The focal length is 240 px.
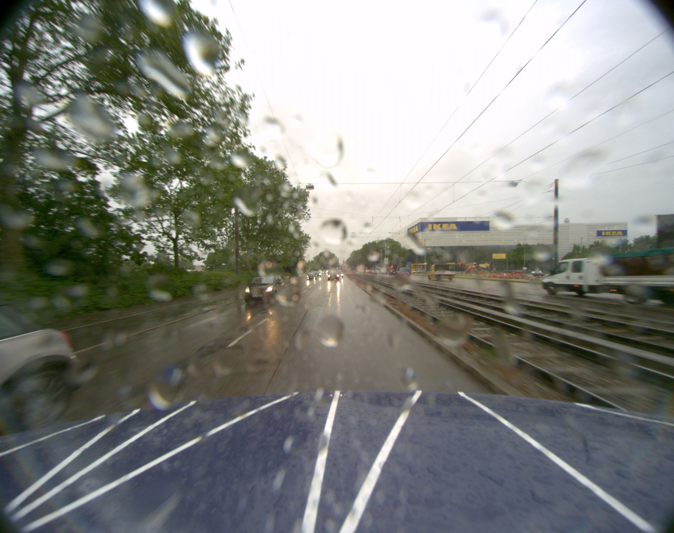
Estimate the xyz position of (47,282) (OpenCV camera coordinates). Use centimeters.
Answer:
(-1131, 62, 947)

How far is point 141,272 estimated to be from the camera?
1369 cm

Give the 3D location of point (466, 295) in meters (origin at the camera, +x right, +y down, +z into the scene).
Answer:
(7.72, 1.73, 14.24)

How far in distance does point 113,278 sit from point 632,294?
24.2 meters

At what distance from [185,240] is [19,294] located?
9668 millimetres

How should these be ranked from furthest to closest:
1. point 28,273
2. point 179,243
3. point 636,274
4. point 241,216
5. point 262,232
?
point 262,232 > point 241,216 > point 179,243 > point 636,274 > point 28,273

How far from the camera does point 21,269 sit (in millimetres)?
8142

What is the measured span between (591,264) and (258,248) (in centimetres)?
3613

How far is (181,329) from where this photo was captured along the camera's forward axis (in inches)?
297

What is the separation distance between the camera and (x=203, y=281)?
17.1m

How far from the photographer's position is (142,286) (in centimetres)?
1234

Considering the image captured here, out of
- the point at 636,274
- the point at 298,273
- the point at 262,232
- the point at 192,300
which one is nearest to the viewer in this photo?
the point at 636,274

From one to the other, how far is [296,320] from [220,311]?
16.2 feet

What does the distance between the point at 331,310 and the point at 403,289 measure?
11149mm

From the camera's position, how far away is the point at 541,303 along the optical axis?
34.3 ft

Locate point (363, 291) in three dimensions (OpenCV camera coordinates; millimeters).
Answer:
(1885, 1787, 17297)

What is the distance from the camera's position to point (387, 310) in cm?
883

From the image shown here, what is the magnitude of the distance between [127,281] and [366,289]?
48.6 ft

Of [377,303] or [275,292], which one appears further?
[275,292]

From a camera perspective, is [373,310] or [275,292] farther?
[275,292]

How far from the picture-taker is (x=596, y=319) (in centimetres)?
781

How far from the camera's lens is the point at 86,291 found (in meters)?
9.62

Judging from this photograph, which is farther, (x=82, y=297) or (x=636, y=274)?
(x=636, y=274)
